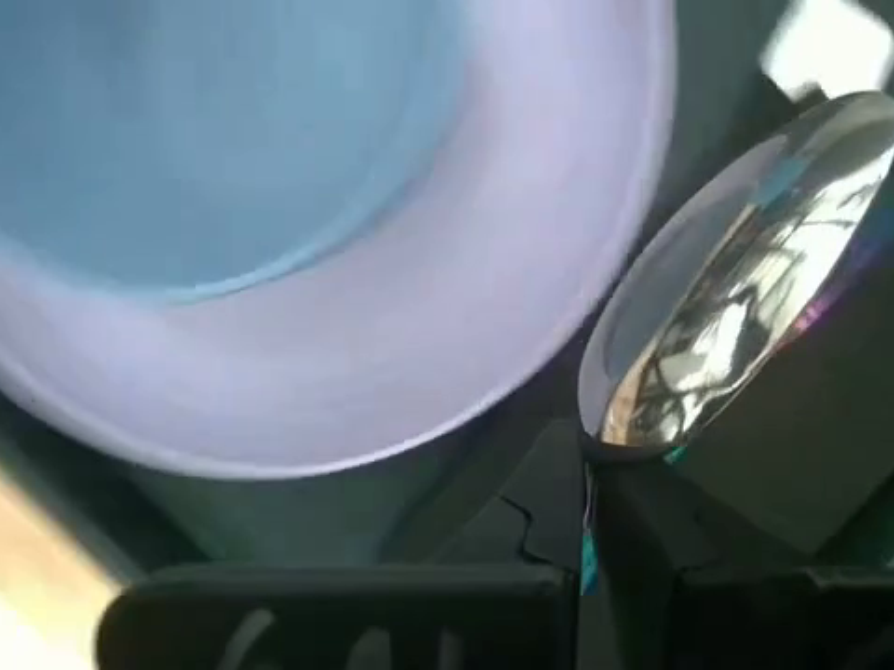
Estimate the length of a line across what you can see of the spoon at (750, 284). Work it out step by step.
True size ~ 2.3 cm
Opposite edges: (674, 215), (794, 324)
Size in pixels = sqrt((794 - 674)**2 + (324 - 215)**2) = 162 px
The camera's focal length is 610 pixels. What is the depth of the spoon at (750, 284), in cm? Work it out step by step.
Distance = focal length * true size / size in pixels = 610 * 2.3 / 162 = 8.7 cm
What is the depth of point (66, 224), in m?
0.162
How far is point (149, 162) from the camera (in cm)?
18.7
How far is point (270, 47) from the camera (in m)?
0.190
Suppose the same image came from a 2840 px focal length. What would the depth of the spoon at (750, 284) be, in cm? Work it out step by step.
Distance = focal length * true size / size in pixels = 2840 * 2.3 / 162 = 40.3 cm
